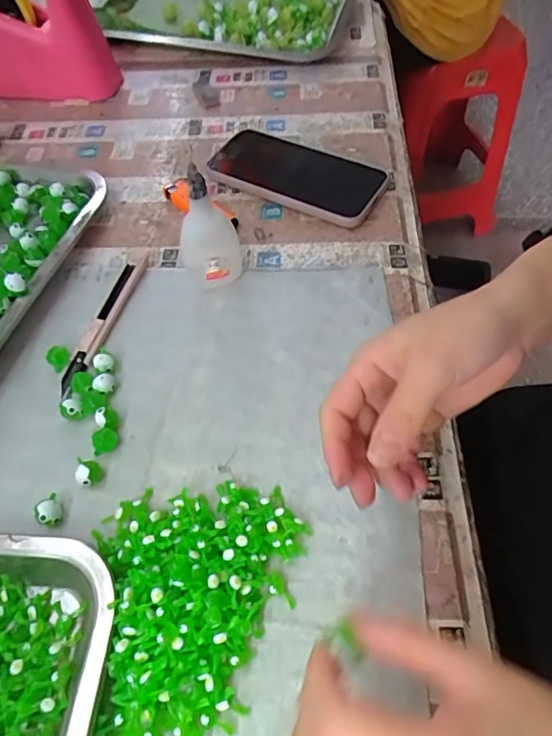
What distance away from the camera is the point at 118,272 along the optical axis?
0.43 m

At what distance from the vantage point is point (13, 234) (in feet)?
1.49

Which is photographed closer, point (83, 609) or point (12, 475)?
point (83, 609)

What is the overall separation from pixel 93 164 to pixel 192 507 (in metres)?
0.38

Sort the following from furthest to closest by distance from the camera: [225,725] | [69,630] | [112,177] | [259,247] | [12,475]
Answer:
[112,177], [259,247], [12,475], [69,630], [225,725]

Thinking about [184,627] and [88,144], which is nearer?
[184,627]

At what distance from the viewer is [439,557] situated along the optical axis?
288mm

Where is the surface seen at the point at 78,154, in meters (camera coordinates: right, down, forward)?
(-0.205, -0.221, 0.531)

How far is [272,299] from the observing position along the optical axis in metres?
0.41

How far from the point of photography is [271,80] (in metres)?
0.59

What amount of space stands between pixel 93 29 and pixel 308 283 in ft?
1.27

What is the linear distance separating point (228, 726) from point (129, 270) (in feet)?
1.05

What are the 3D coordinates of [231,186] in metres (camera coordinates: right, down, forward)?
(-0.042, -0.172, 0.486)

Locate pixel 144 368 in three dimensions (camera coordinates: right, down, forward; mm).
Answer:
(-97, 0, 375)

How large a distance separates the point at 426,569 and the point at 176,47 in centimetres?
62.9

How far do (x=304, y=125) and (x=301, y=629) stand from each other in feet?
1.55

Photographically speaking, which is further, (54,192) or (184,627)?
(54,192)

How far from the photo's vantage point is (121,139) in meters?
0.55

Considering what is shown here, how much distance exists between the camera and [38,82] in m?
0.65

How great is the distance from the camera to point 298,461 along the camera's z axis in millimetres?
326

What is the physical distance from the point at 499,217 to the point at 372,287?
1.42 meters

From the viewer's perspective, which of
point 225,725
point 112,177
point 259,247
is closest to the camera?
point 225,725

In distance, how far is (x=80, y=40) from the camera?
0.56 meters
